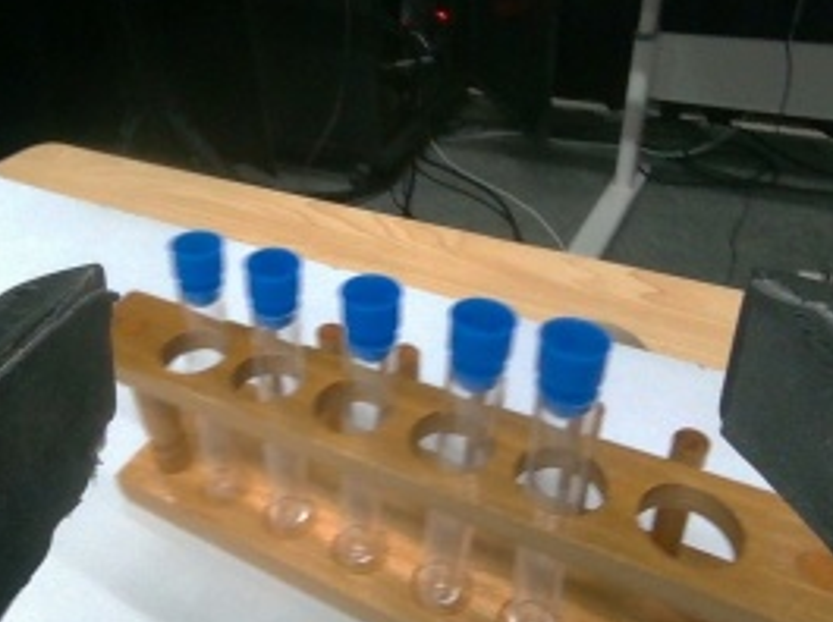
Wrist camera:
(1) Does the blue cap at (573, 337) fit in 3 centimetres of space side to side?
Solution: yep
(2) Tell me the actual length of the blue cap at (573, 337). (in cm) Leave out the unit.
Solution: 2.2
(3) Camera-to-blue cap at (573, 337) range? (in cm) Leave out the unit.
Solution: 15.6
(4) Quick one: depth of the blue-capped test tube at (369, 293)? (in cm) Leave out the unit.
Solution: 17.8
